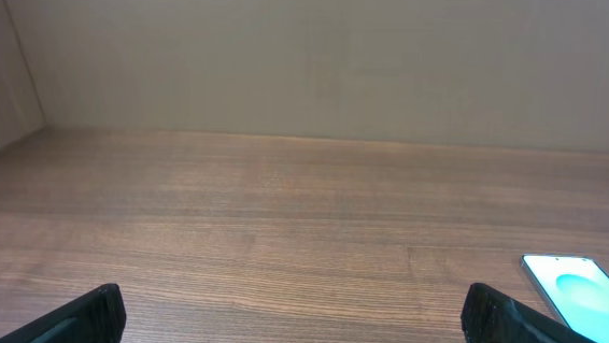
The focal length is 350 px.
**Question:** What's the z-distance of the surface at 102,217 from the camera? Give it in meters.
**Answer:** approx. 0.417 metres

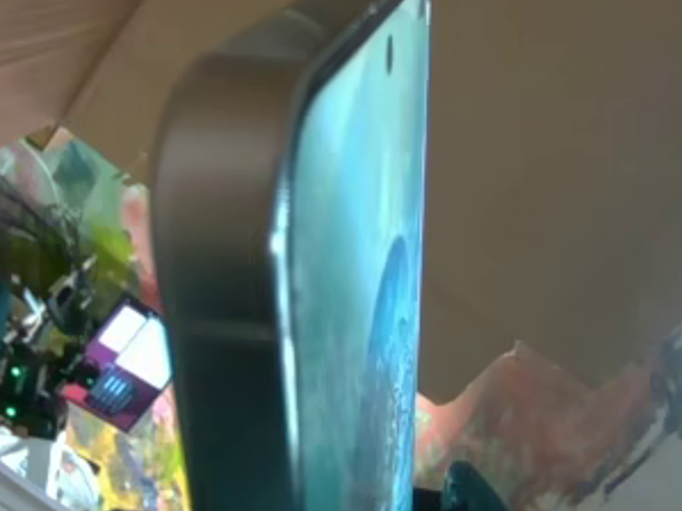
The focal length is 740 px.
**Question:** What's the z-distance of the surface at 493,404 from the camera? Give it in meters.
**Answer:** approx. 3.133 metres

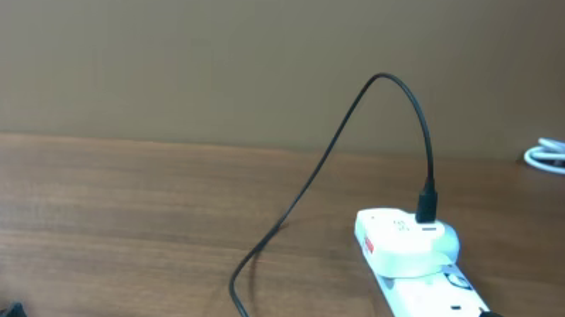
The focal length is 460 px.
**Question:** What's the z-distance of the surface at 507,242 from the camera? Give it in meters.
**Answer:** approx. 0.465 metres

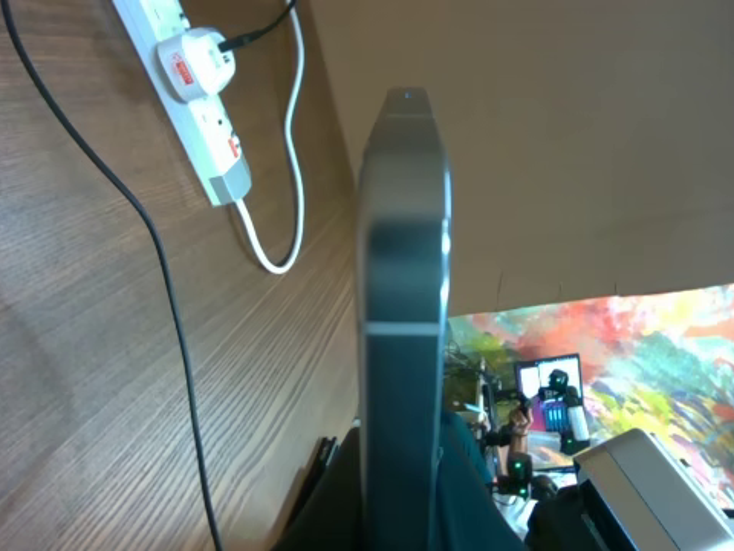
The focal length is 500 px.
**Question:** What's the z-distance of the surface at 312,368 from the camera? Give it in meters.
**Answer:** approx. 0.656 metres

